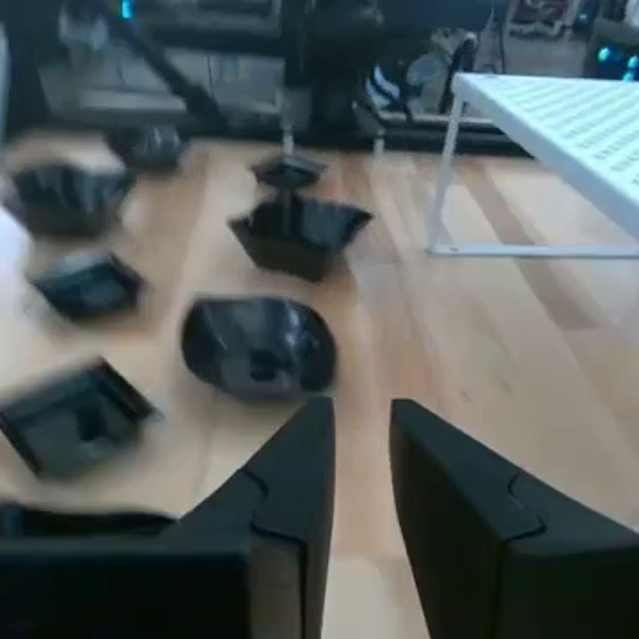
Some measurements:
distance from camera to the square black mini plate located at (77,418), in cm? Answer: 28.7 centimetres
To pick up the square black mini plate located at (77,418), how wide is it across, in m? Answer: 0.060 metres
